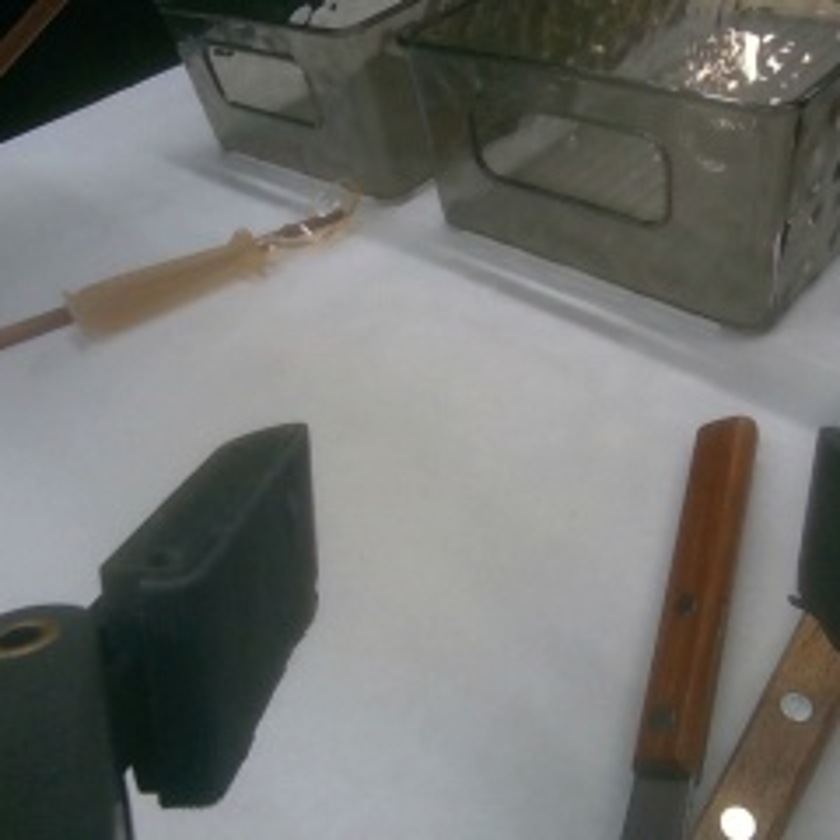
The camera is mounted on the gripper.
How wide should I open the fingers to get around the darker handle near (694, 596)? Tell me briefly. Close to 1.3 cm.
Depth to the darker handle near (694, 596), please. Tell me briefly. Roughly 17.2 cm.
